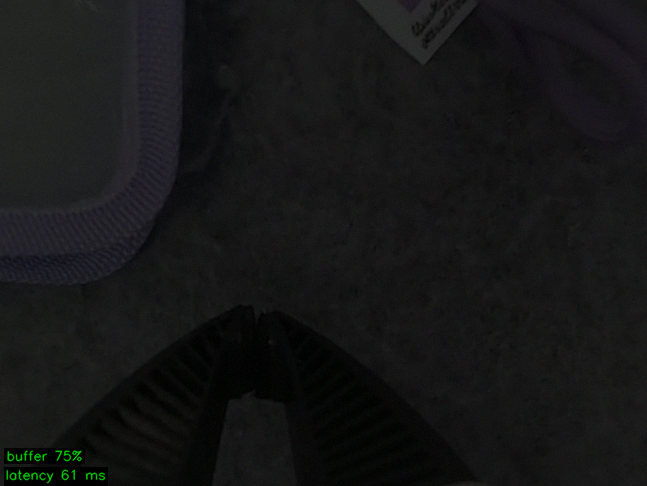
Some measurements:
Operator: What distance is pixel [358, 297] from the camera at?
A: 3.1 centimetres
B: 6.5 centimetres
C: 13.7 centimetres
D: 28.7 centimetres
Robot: C
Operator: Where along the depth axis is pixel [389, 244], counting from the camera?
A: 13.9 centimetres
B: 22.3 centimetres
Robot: A
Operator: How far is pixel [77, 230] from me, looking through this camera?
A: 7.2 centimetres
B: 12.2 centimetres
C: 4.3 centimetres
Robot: B
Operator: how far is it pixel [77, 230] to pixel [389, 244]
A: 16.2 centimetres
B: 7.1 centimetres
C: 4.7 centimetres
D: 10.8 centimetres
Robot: B
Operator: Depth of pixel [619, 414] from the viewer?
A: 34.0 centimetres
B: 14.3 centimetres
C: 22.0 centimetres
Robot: B
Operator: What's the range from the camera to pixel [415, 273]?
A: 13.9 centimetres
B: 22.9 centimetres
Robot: A
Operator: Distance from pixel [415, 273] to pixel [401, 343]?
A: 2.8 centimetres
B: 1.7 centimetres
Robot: B
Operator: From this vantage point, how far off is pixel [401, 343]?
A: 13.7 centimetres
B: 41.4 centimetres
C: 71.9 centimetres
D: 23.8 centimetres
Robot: A
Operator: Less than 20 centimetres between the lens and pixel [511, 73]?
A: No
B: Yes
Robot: B
